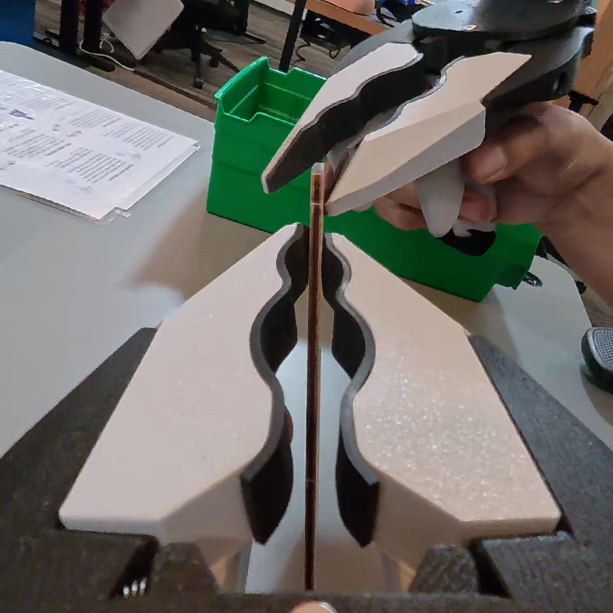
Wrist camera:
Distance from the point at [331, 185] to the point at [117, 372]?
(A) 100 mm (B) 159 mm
(A) 100 mm
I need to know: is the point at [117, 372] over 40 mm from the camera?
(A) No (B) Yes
(B) Yes
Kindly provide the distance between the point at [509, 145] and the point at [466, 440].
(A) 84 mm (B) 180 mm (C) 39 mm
(B) 180 mm
